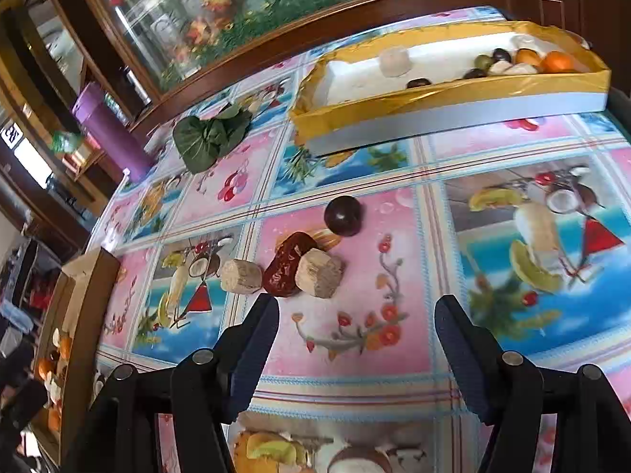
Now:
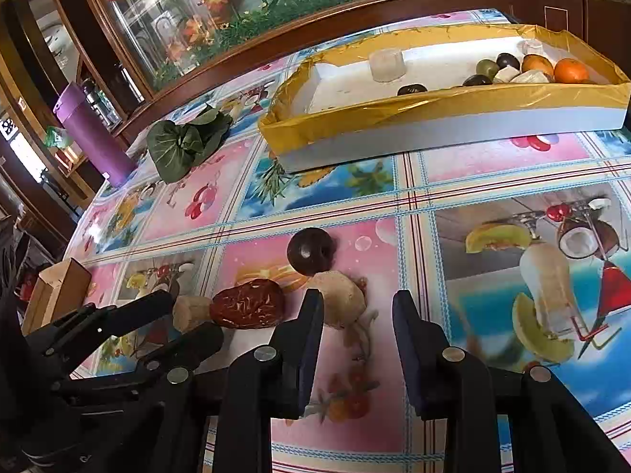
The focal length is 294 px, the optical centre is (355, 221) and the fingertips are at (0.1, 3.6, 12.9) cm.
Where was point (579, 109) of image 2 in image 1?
[564, 94]
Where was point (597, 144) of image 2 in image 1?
[580, 123]
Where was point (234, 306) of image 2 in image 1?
[278, 267]
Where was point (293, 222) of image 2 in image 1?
[324, 195]
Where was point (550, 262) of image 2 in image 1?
[540, 216]
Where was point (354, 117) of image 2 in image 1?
[372, 107]
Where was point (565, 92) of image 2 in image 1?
[549, 81]
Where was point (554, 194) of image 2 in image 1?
[542, 164]
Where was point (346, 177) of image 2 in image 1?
[367, 158]
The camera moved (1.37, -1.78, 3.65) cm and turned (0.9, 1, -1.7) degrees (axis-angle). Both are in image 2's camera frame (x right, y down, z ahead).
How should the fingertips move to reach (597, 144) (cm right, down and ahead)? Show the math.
Match in image 1: (580, 123)
Lens distortion: too large to triangulate
Depth by eye ≈ 15.7 cm
Right of the camera ≈ 18.0 cm
Down from the camera ≈ -5.7 cm
Offset = (right, down, depth) - fingertips = (18.0, -5.7, 15.7) - (0.1, 3.6, 12.9) = (17.9, -9.3, 2.8) cm
Between the fingers? no
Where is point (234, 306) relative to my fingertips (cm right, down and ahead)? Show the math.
Match in image 1: (278, 267)
Lens distortion: too large to triangulate
Depth by eye ≈ 14.4 cm
Right of the camera ≈ -6.5 cm
Down from the camera ≈ 4.6 cm
Offset = (right, down, depth) - fingertips = (-6.5, 4.6, 14.4) - (0.1, 3.6, 12.9) = (-6.6, 1.0, 1.5) cm
Between the fingers? no
